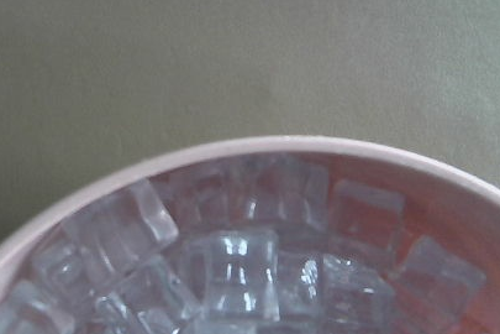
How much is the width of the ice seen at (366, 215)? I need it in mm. 25 mm
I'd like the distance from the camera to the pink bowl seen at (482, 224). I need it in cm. I'd say 15.9 cm.
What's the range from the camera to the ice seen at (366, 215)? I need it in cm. The camera is 18.3 cm from the ice seen at (366, 215).
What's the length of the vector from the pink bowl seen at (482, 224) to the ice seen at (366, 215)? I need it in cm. 3.5 cm
